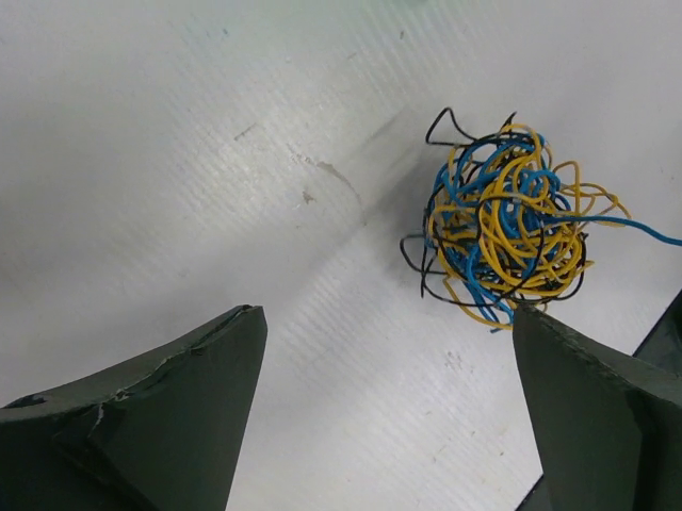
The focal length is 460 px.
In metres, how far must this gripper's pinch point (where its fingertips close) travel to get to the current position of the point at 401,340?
0.083

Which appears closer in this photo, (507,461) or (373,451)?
(373,451)

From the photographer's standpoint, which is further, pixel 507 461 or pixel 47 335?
pixel 507 461

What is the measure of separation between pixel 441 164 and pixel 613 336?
182mm

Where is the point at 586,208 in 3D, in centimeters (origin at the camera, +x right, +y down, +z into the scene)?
(14.8, -2.9, 26.5)

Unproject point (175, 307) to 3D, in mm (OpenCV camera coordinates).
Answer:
(-63, 20, 186)

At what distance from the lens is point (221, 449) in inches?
4.58

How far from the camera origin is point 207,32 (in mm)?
177

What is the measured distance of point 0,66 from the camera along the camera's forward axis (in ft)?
0.515

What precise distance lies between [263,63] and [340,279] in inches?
3.72

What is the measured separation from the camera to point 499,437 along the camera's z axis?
26.2 cm

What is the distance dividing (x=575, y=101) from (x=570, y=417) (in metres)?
0.215

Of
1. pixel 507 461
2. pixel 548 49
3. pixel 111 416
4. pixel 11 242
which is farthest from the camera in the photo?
pixel 507 461

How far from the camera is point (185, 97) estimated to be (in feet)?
0.582

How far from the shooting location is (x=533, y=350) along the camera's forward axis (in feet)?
0.402

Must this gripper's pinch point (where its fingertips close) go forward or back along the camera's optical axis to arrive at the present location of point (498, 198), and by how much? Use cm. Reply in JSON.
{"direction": "forward", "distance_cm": 1.9}

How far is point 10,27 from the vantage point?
0.157 meters

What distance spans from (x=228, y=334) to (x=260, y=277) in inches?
3.02

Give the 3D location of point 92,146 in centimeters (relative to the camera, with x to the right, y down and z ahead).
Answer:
(-8.5, -3.8, 16.9)

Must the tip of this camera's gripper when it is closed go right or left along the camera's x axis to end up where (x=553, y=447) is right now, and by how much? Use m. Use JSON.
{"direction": "right", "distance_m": 0.036}

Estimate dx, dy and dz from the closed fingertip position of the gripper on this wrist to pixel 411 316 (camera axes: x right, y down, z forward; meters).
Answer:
(0.020, 0.010, 0.079)

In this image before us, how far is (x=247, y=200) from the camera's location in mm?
190

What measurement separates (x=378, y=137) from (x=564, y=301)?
0.157 meters

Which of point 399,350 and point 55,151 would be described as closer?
point 55,151

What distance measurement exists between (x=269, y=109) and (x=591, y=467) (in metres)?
0.164

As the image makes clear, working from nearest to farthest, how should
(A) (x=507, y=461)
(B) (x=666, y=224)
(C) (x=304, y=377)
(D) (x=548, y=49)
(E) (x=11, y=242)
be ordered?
(E) (x=11, y=242)
(C) (x=304, y=377)
(D) (x=548, y=49)
(A) (x=507, y=461)
(B) (x=666, y=224)

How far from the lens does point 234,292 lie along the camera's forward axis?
19.4cm
